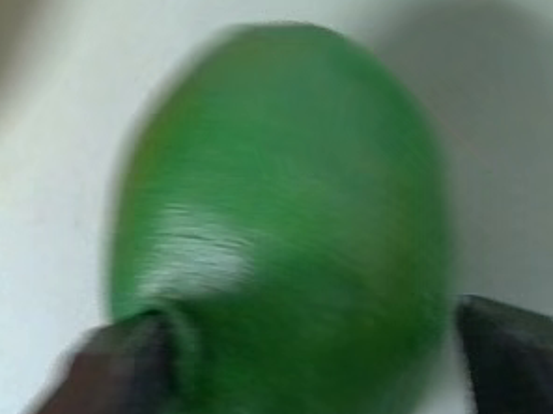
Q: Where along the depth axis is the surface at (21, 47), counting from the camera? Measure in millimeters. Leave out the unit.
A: 174
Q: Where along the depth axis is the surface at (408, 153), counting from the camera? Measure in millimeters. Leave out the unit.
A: 93
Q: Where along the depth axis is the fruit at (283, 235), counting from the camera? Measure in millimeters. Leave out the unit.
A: 87
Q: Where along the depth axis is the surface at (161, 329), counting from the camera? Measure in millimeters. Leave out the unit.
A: 86
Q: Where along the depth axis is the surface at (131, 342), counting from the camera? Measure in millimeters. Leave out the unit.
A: 79
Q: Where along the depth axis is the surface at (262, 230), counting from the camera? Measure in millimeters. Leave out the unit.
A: 88
